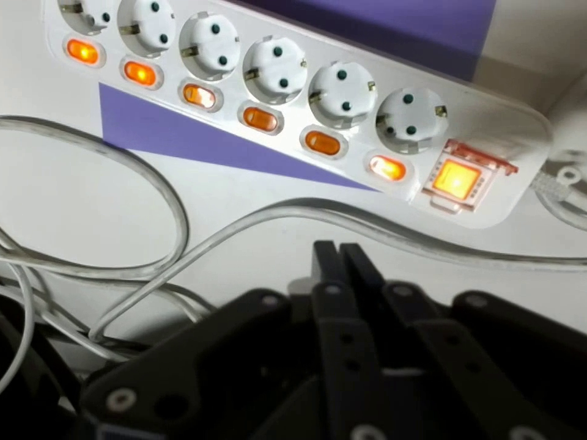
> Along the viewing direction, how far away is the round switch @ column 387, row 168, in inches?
approx. 11.0in
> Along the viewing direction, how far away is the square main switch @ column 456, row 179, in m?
approx. 0.272m
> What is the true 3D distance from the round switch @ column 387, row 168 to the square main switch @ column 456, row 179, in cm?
approx. 4.0cm
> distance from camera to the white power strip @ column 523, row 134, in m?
approx. 0.253m
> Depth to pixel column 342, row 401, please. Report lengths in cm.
approx. 7.8cm
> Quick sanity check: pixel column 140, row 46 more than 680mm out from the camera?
no
